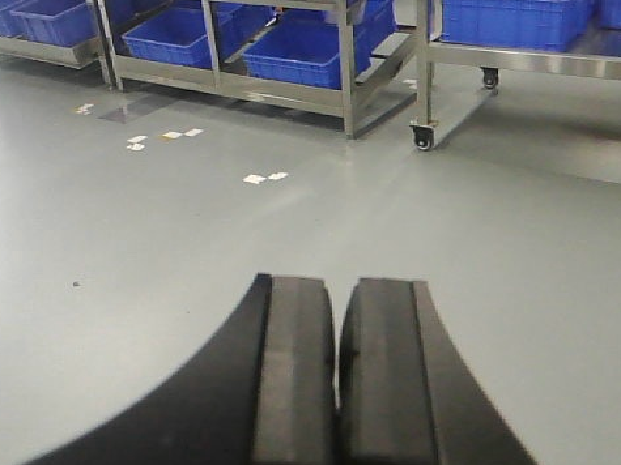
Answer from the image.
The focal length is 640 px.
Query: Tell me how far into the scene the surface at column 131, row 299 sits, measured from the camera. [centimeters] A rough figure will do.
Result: It's roughly 165 cm from the lens.
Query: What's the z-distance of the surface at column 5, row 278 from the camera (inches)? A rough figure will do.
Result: I'd estimate 70 in.
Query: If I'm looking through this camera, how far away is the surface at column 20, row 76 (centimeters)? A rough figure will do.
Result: Roughly 335 cm from the viewpoint.
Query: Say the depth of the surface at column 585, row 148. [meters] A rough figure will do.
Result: Roughly 2.15 m from the viewpoint.
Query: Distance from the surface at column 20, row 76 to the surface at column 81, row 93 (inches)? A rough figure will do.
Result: About 21 in, straight-line.
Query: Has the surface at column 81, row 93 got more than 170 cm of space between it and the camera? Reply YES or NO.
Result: YES
